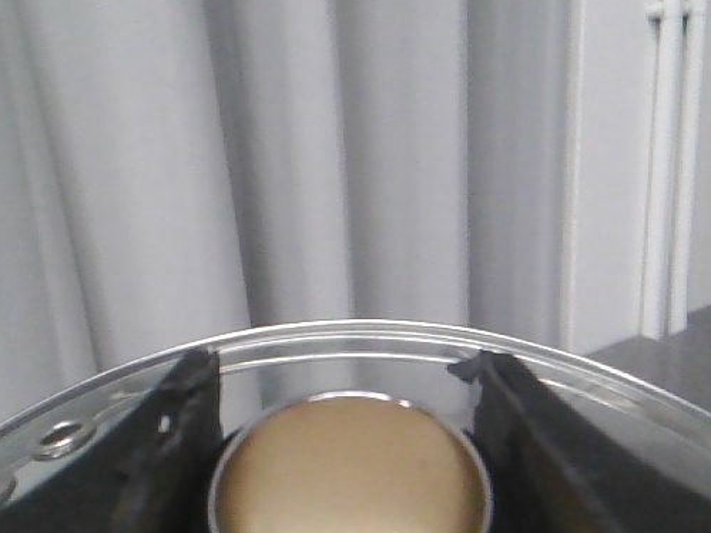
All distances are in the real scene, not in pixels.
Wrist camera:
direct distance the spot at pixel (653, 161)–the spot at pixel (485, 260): 10.2 in
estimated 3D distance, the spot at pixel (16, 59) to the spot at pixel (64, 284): 5.7 in
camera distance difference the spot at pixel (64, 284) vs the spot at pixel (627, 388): 10.7 in
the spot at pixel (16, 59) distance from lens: 16.6 in
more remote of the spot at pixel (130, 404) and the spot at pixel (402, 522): the spot at pixel (130, 404)
